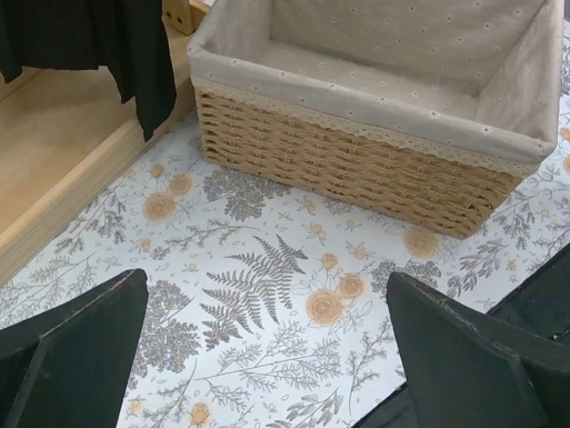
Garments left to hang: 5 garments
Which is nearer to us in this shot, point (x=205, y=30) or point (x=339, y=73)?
Closer: point (x=205, y=30)
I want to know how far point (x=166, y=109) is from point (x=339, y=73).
Somewhere around 27.0 centimetres.
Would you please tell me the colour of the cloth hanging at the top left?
The cloth hanging at the top left is black.
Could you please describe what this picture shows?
A fabric-lined woven container sits on a white surface printed with flowers and ferns, with dark cloth hanging by a light wooden structure on the left and two dark gripper fingers in the foreground.
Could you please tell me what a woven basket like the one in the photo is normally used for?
Storing or carrying things
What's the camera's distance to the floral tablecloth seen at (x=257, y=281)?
The floral tablecloth seen at (x=257, y=281) sits about 50.2 centimetres away.
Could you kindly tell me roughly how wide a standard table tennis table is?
A standard table tennis table is about 1.5 metres wide.
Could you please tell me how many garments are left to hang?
5 garments
